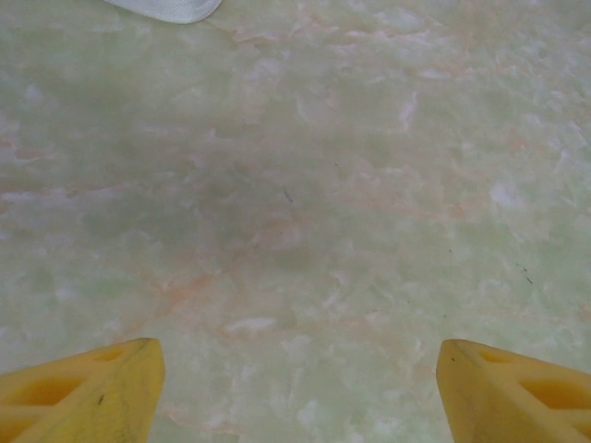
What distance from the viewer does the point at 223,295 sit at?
0.222m

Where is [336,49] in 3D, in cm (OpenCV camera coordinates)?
(3.4, -14.0, 29.5)

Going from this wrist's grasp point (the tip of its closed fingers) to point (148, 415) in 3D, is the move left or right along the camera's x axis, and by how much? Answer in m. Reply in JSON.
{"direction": "left", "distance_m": 0.037}

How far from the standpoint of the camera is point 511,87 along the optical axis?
324mm

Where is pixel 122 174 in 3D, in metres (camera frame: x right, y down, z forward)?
(-0.110, -0.030, 0.230)

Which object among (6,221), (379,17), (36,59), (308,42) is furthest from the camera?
(379,17)

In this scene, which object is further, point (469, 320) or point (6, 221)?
point (469, 320)

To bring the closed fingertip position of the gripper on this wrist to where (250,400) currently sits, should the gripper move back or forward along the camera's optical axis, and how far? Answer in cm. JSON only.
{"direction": "forward", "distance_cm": 11.4}

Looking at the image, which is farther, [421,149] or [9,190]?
[421,149]

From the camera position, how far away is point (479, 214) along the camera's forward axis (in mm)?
278

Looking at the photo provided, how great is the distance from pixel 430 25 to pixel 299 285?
265mm

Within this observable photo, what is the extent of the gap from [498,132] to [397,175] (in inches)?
4.29

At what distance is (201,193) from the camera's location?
0.238 meters

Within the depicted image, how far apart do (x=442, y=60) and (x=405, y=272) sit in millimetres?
195

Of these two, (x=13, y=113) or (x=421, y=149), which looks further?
(x=421, y=149)

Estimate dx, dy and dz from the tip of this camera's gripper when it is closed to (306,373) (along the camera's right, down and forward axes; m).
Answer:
(0.005, 0.062, 0.124)

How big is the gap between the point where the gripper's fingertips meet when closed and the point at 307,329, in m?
0.137

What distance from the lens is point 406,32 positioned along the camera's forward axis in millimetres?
316

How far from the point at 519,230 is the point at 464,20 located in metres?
0.203

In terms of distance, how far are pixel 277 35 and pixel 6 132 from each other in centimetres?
20.0

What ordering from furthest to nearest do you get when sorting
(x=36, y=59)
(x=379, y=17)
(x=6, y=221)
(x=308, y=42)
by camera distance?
(x=379, y=17), (x=308, y=42), (x=36, y=59), (x=6, y=221)

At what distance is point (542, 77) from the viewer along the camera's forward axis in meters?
0.336

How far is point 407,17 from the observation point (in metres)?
0.322

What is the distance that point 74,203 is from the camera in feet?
0.720

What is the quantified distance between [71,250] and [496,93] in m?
0.352

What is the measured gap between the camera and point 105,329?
204 millimetres

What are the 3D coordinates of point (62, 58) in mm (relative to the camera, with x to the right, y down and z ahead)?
(-158, -111, 244)
